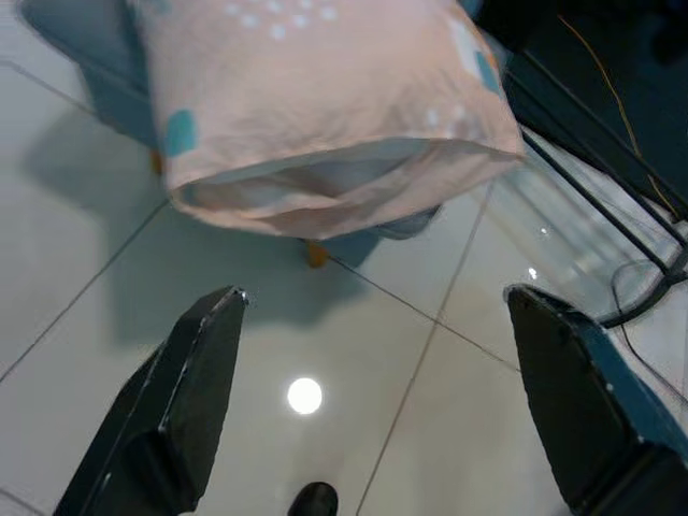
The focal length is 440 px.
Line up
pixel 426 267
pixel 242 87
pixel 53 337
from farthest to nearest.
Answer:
pixel 426 267
pixel 53 337
pixel 242 87

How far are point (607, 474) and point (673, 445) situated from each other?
1.1cm

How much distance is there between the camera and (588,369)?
2.97 inches

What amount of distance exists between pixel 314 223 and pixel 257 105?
0.517ft

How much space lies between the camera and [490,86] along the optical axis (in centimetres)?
49.9

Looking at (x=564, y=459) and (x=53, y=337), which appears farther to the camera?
(x=53, y=337)

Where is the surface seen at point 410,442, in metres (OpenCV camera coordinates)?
(0.127, 0.349, 0.818)

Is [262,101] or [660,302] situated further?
[660,302]

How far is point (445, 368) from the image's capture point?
897 millimetres

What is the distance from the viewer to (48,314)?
773 mm

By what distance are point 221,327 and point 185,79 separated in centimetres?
37.5

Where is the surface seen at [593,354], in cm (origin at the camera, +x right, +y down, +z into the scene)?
(4.5, 1.7, 7.7)

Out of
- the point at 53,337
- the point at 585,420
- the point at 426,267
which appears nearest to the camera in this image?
the point at 585,420

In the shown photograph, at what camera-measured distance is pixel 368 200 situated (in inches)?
19.94

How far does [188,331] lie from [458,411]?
2.868ft

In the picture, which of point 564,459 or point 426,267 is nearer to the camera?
point 564,459

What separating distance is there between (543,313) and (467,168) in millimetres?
455

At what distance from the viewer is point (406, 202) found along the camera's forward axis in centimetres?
53.0

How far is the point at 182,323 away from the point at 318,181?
40.2cm

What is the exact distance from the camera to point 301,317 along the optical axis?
0.870m

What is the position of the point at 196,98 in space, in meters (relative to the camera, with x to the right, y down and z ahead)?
(-0.131, -0.141, 0.395)

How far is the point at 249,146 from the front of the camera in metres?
0.398

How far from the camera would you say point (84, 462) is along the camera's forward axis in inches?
2.55
